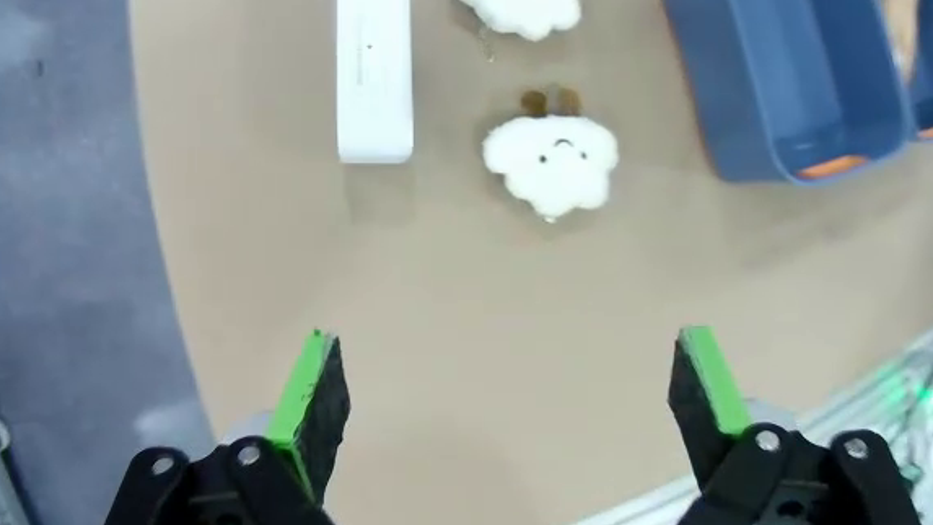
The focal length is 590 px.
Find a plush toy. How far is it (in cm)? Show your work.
Pixel: (554, 157)
Edges: (519, 118), (601, 206)
Apparent size = √((601 − 519)² + (206 − 118)²) = 120 px
Physical size ≈ 9.1 cm
Distance = focal length × physical size / apparent size = 590 × 9.1 / 120 = 44.7 cm
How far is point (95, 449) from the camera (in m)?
1.082
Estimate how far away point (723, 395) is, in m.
0.107
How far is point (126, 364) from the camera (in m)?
1.127
